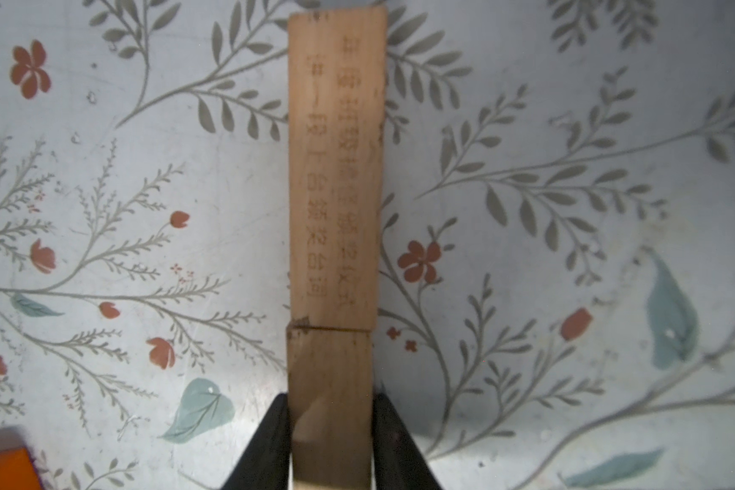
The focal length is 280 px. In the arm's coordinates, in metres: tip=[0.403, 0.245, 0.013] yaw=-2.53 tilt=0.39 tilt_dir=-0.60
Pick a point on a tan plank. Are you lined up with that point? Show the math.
Tan plank: at (329, 372)
Where the gripper would land: (335, 411)
Offset right in the image ≈ 0.000 m
Offset up in the image ≈ 0.019 m
Image right, in the arm's axes = (cos(yaw), sin(yaw)) = (cos(-2.53), sin(-2.53)) = (-0.819, -0.574)
Image up, in the arm's axes = (-sin(yaw), cos(yaw)) = (0.574, -0.819)
Move = offset right × image right + offset up × image up = 0.000 × (-0.819, -0.574) + 0.019 × (0.574, -0.819) = (0.011, -0.016) m
New position = tip + move = (0.403, 0.245) + (0.011, -0.016) = (0.414, 0.229) m
Distance to move = √(0.011² + (-0.016)²) = 0.019 m
Lined up (within 0.02 m)? 0.019 < 0.02, so yes
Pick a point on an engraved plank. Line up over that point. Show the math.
Engraved plank: at (336, 176)
Where the gripper would land: (335, 411)
Offset right in the image ≈ 0.003 m
Offset up in the image ≈ 0.070 m
Image right, in the arm's axes = (cos(yaw), sin(yaw)) = (cos(-2.53), sin(-2.53)) = (-0.819, -0.574)
Image up, in the arm's axes = (-sin(yaw), cos(yaw)) = (0.574, -0.819)
Move = offset right × image right + offset up × image up = 0.003 × (-0.819, -0.574) + 0.070 × (0.574, -0.819) = (0.038, -0.059) m
New position = tip + move = (0.403, 0.245) + (0.038, -0.059) = (0.441, 0.186) m
Distance to move = √(0.038² + (-0.059)²) = 0.070 m
Lined up before the move (within 0.02 m)? 0.070 ≥ 0.02, so no
